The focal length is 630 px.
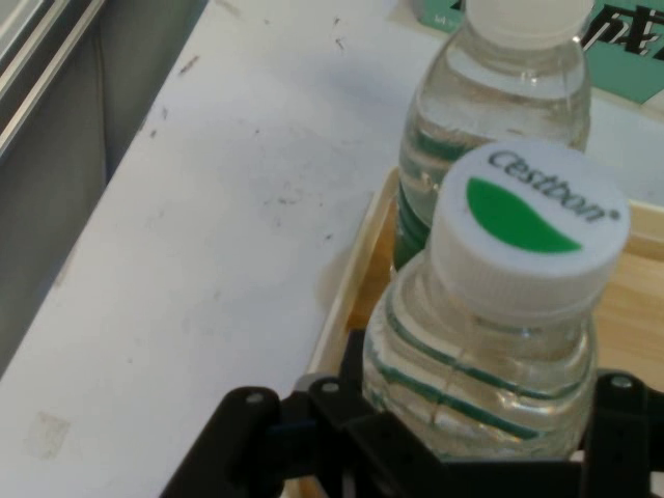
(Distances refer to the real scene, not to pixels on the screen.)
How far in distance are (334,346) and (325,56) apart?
19.7 centimetres

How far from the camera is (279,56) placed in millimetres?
393

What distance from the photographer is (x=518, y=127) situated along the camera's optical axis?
0.597 feet

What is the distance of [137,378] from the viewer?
0.298m

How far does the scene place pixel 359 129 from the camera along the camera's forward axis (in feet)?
1.184

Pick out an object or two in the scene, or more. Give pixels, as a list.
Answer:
- held bottle (519, 270)

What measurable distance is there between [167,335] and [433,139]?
0.174m

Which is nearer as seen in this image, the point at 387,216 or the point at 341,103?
the point at 387,216

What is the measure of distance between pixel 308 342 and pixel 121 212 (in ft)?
0.427

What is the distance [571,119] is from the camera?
0.605ft

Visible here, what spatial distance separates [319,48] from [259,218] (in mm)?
127

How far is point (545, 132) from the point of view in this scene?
18.3cm

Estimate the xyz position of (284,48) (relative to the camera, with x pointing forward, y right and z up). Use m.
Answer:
(0.396, -0.030, 0.126)

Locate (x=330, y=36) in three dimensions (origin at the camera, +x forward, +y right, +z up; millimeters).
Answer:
(398, -1, 134)

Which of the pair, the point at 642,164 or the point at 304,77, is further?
the point at 304,77

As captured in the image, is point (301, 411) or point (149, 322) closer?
point (301, 411)

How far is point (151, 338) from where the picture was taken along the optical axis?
308 millimetres

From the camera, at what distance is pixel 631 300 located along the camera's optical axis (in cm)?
30.0
